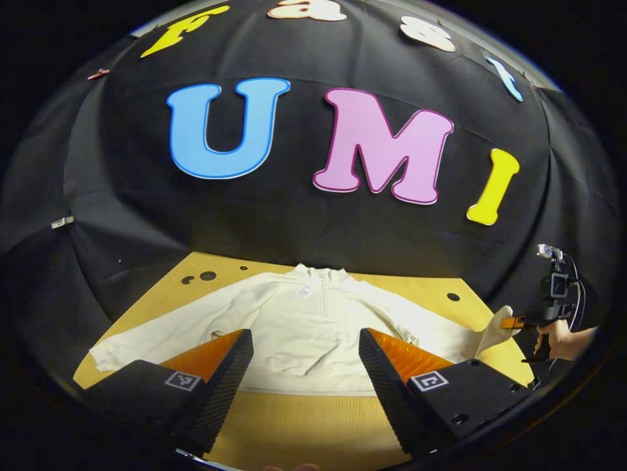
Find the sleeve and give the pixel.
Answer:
[494, 330]

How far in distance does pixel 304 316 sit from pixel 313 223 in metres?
0.289

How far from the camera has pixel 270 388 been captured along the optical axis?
272 millimetres

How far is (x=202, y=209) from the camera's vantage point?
0.568 m

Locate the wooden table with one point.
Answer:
[307,425]

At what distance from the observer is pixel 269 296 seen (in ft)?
1.765

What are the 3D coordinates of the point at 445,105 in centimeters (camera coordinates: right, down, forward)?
(36.9, -41.1, 38.3)

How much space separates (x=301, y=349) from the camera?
1.223ft

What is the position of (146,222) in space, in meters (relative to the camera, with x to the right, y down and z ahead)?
(-0.592, -0.057, 0.570)

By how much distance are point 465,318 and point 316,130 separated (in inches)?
28.03

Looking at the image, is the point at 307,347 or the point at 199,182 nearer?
the point at 307,347

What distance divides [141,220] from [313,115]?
68.1cm

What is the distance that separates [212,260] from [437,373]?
28.69 inches

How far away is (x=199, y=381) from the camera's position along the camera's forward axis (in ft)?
0.203

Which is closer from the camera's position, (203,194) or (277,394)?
(277,394)

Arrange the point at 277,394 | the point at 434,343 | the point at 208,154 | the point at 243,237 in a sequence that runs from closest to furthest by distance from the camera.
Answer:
the point at 277,394, the point at 434,343, the point at 208,154, the point at 243,237

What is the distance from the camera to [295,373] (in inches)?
12.18

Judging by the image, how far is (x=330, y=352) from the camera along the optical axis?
367mm

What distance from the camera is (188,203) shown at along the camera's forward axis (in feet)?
1.815
